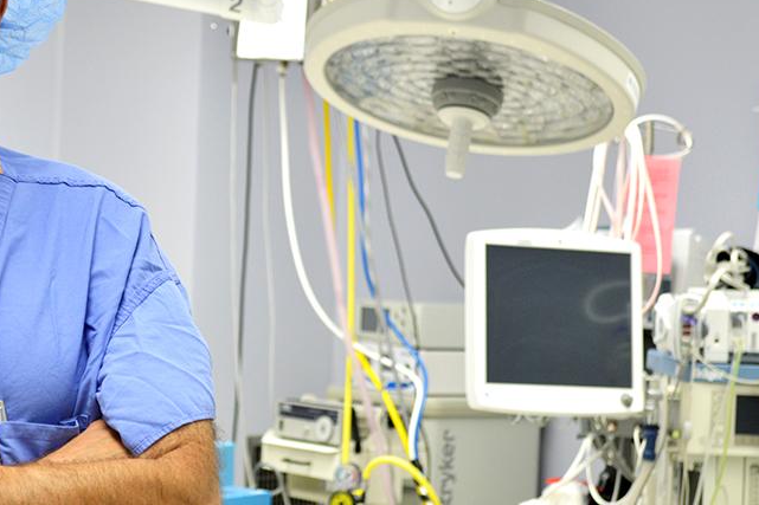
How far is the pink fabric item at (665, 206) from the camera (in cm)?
380.1
